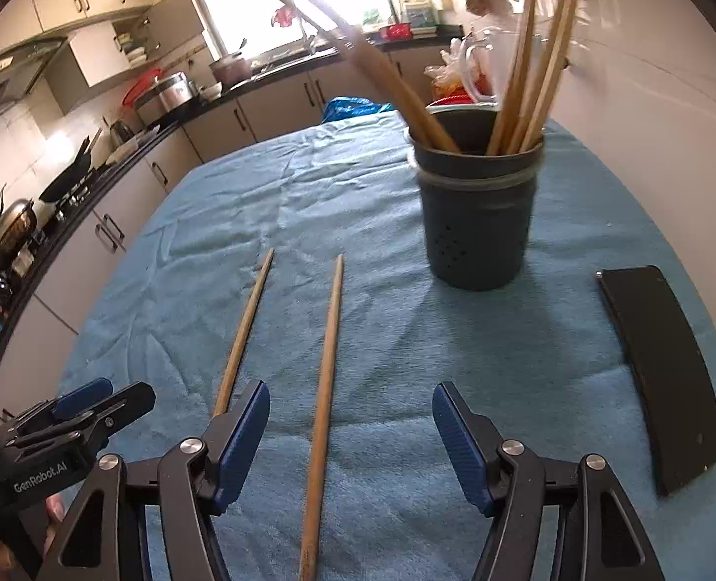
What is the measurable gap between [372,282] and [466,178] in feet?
0.36

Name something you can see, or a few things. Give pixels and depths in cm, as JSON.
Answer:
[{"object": "holder", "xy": [477, 212], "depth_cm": 14.8}, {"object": "wrinkled blue cloth", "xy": [530, 360], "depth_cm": 15.5}]

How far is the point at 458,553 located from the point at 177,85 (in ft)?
6.07

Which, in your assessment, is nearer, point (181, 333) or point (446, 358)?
point (446, 358)

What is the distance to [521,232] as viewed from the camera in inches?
6.39

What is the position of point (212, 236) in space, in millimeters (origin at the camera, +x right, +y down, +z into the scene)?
(-170, -66, 328)

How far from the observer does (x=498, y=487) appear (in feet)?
0.20

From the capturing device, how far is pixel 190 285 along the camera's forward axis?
278mm

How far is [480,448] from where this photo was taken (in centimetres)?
7.2

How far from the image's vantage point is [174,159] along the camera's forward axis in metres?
1.19

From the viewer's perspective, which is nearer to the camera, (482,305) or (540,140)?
(540,140)

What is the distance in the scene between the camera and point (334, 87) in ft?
3.75

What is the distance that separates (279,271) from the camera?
255mm

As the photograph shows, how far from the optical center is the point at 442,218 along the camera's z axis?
0.539 feet

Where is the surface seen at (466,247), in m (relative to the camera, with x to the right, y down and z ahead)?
(0.064, -0.025, 0.171)

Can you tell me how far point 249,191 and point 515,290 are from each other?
34.7 cm

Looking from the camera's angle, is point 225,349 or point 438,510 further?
point 225,349

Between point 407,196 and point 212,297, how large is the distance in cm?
20.6
